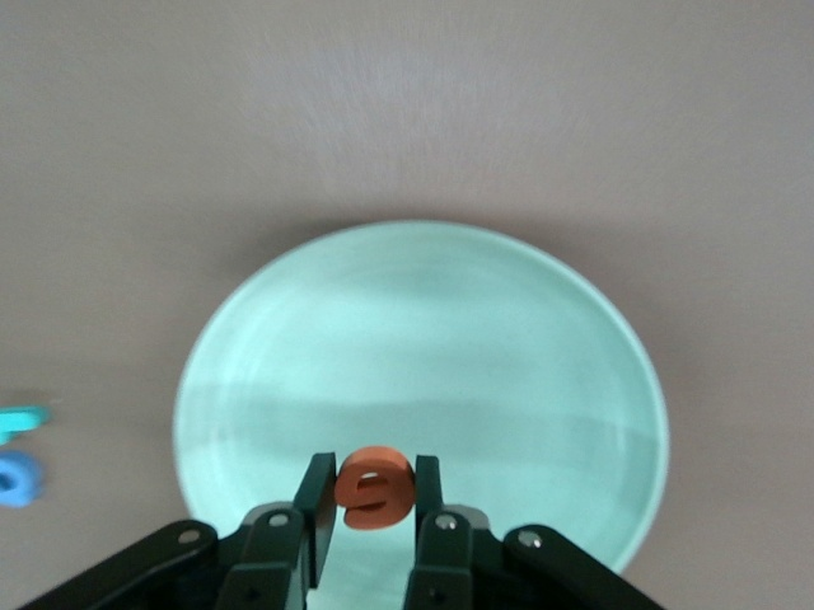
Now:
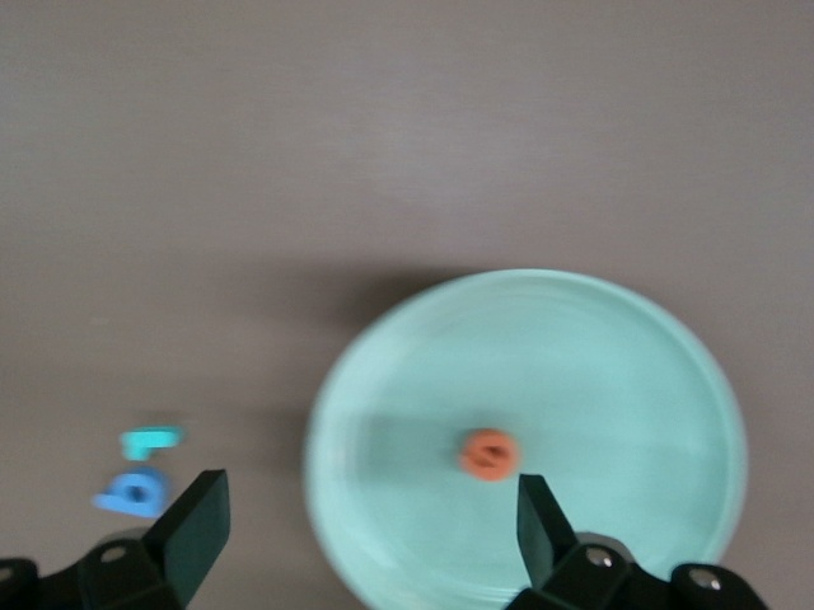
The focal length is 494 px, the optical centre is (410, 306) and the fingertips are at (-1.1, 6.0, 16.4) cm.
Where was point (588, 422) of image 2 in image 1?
[496, 392]
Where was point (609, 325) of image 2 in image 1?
[520, 286]
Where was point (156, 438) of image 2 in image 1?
[15, 420]
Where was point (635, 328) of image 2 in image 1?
[548, 290]
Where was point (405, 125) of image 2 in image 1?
[270, 48]
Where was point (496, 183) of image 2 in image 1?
[385, 118]
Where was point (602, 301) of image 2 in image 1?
[508, 259]
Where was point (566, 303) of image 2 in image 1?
[470, 260]
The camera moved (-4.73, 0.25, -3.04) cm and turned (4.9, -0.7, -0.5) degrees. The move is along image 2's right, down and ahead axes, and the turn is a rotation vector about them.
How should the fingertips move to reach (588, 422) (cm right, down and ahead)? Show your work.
Match in image 1: (496, 392)
Lens distortion: small
With the camera's turn undone = (496, 392) rotated by (-4.9, 0.7, 0.5) degrees = (503, 437)
Parallax in x = 503 - 588 = -85 px
Pixels from centre = 503 - 410 = 93 px
Depth = (focal length * move right - pixels from centre * move ahead) / parallax = (494 * (-4.73) - 93 * (-3.04)) / (-85) = (-2336.62 - (-282.72)) / (-85) = -2053.9 / (-85) = 24.2 cm
Right of the camera = (x - centre x) * depth / focal length = (588 - 410) * 24.2 / 494 = 8.7 cm
Down from the camera = (y - centre y) * depth / focal length = (422 - 306) * 24.2 / 494 = 5.7 cm
From the fingertips = (right, down, depth) - fingertips = (8.7, 5.7, 24.2) - (-1.1, 6.0, 16.4) = (9.8, -0.3, 7.8) cm
If I closed now, would that point be between the fingertips? no
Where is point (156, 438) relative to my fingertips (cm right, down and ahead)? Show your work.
Match in image 1: (15, 420)
Lens distortion: small
With the camera's turn undone = (15, 420) rotated by (-4.9, 0.7, 0.5) degrees = (15, 461)
Parallax in x = 15 - 156 = -141 px
Pixels from centre = 15 - 410 = -395 px
Depth = (focal length * move right - pixels from centre * move ahead) / parallax = (494 * (-4.73) - (-395) * (-3.04)) / (-141) = (-2336.62 - 1200.8) / (-141) = -3537.42 / (-141) = 25.1 cm
Right of the camera = (x - centre x) * depth / focal length = (156 - 410) * 25.1 / 494 = -12.9 cm
Down from the camera = (y - centre y) * depth / focal length = (438 - 306) * 25.1 / 494 = 6.7 cm
From the fingertips = (right, down, depth) - fingertips = (-12.9, 6.7, 25.1) - (-1.1, 6.0, 16.4) = (-11.8, 0.7, 8.7) cm
If I closed now, would that point be between the fingertips? no
